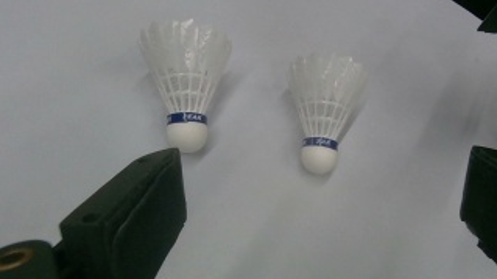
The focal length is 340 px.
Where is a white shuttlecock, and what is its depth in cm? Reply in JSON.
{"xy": [327, 78], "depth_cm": 23.5}
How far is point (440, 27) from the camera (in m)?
0.40
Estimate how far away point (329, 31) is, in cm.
33.8
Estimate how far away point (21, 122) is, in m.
0.21
